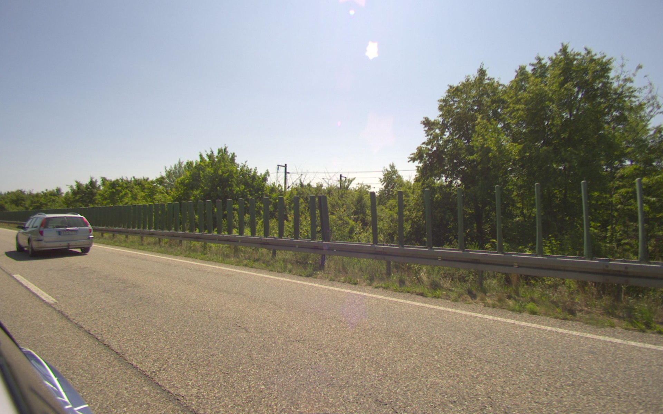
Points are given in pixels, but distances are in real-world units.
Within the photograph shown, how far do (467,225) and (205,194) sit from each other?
15.7 meters

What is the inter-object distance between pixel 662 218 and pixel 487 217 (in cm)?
914

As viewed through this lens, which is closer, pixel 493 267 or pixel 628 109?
pixel 493 267

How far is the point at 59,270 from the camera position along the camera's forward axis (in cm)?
907

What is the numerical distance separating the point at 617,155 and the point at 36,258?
18274 millimetres

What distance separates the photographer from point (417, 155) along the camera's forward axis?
43.0ft

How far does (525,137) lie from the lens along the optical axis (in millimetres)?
11921

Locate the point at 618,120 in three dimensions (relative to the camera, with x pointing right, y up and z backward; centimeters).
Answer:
(840, 238, -991)

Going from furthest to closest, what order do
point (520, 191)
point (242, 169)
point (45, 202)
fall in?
point (45, 202), point (242, 169), point (520, 191)

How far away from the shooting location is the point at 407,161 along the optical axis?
13.4 meters

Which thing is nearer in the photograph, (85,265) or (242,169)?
(85,265)

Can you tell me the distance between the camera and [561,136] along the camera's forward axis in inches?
476

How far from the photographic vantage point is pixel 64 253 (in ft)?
32.3

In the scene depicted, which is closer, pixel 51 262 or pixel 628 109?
pixel 628 109

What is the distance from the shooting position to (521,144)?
1179 cm

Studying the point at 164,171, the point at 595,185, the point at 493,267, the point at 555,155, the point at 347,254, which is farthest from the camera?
the point at 164,171

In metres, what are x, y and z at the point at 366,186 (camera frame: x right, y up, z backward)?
(3.20, 1.50, -27.40)

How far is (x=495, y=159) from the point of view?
11.0 metres

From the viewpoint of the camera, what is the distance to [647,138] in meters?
8.92

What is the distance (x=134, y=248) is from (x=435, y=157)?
42.7 feet

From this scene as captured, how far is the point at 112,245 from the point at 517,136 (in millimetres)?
14022

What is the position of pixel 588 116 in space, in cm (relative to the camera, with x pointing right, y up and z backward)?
(718, 237, -944)

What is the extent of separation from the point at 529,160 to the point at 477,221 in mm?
4028
